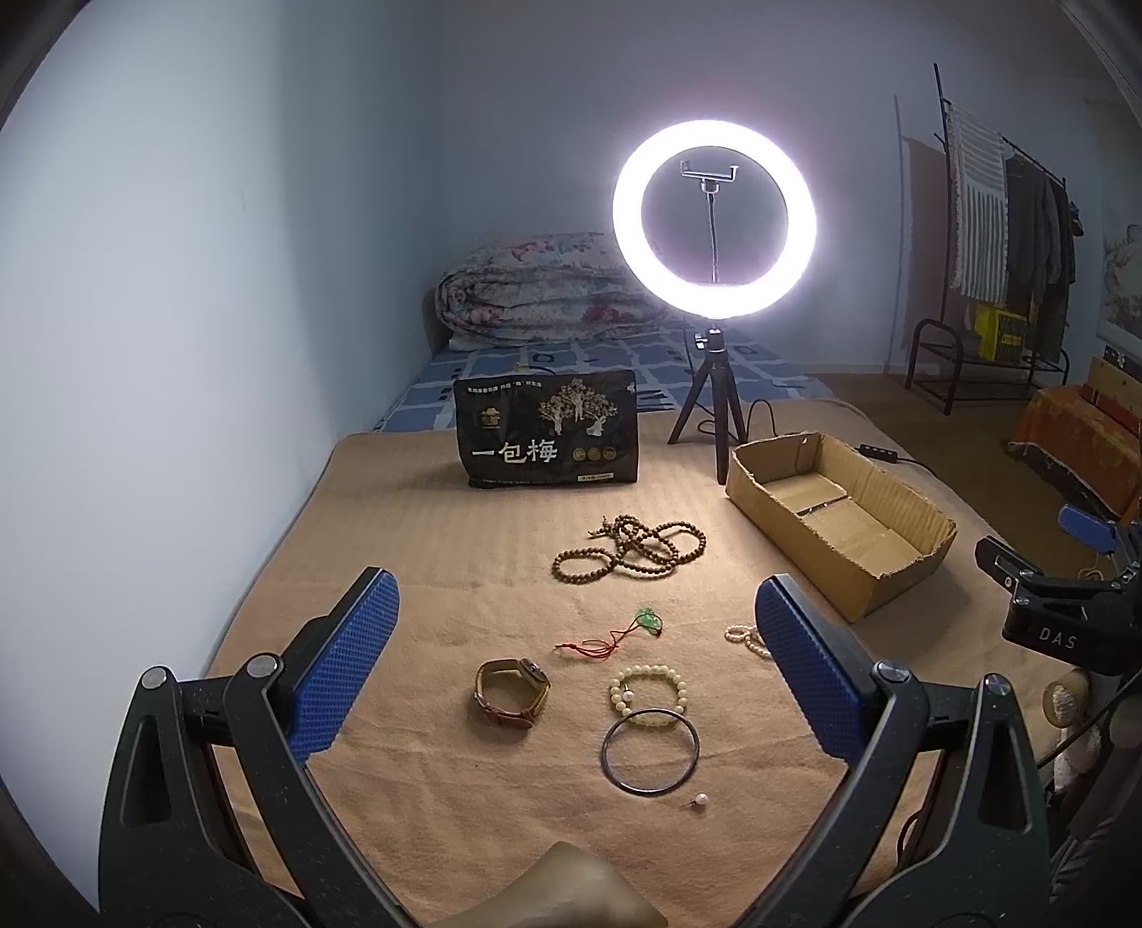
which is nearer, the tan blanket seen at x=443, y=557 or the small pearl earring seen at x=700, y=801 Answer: The small pearl earring.
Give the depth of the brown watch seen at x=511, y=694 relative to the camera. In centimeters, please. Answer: 31.2 centimeters.
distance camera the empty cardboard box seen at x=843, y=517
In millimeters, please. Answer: 464 millimeters.
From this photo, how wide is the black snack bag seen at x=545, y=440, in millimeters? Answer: 145 millimeters.
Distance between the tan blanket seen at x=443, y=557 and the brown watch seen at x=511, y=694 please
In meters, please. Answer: 0.193 meters.
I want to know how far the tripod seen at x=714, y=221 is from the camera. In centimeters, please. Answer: 46.7 centimeters.
